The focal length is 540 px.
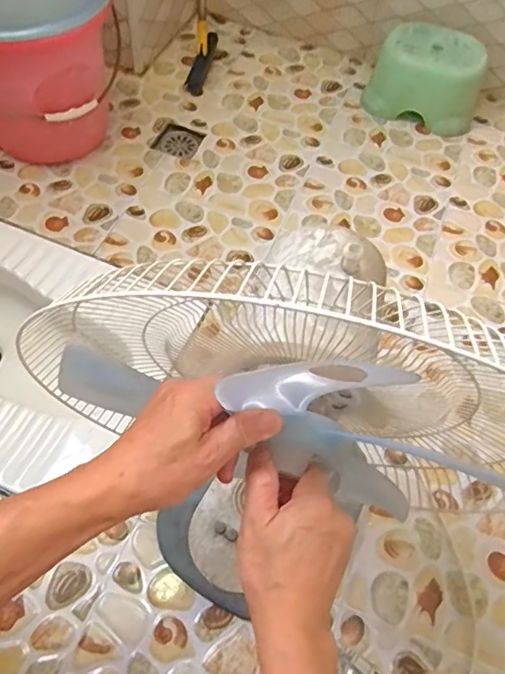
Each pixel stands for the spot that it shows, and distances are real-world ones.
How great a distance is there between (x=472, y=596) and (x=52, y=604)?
1.817ft

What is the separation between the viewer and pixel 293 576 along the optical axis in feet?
1.14

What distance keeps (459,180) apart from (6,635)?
114.7cm

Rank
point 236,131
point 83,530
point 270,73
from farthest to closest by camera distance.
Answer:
point 270,73, point 236,131, point 83,530

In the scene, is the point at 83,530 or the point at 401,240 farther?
the point at 401,240

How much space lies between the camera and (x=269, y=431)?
0.38m

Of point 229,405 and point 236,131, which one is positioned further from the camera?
point 236,131

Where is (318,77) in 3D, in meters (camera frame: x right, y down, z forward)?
(0.161, -0.634, 1.312)

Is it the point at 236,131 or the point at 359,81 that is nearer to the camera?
the point at 236,131

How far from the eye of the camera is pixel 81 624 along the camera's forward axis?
0.68m

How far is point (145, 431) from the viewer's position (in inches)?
13.90

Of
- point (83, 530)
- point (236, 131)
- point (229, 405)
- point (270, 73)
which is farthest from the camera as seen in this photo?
point (270, 73)

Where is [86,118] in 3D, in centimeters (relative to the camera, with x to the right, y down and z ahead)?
(-31.9, -42.0, 103.4)

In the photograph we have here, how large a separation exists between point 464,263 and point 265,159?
466mm

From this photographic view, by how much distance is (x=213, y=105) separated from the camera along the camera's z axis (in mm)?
1230

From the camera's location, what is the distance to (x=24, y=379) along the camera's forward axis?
3.333 feet

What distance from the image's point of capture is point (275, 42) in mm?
1387

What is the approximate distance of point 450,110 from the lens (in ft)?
3.95

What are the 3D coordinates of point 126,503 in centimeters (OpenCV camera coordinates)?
(-7.8, 10.3, 33.2)

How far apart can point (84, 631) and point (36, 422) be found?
0.30 metres

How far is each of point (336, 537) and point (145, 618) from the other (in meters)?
0.43

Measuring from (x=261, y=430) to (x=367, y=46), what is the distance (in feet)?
4.19

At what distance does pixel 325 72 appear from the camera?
4.365 feet
